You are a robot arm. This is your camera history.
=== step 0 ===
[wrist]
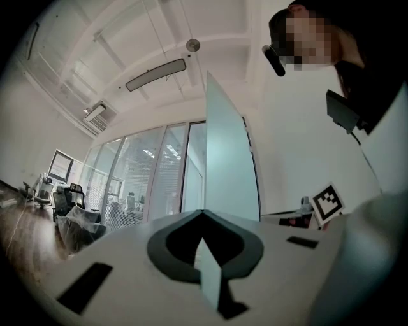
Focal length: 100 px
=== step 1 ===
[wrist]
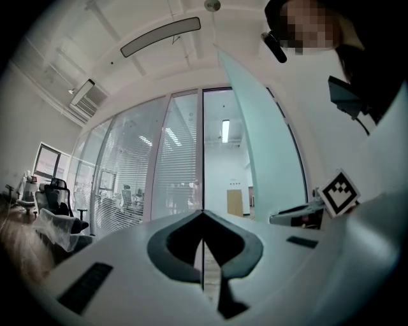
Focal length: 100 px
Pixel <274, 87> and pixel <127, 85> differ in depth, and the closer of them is pixel <274, 87>.
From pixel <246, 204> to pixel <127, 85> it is 6.04 m.
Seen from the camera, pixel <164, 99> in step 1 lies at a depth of 1.16 m.
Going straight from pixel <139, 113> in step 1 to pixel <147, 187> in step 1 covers 1.12 m.
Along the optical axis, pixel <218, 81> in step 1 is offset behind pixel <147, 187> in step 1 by 0.32 m.
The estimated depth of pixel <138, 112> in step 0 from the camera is 2.25 m.
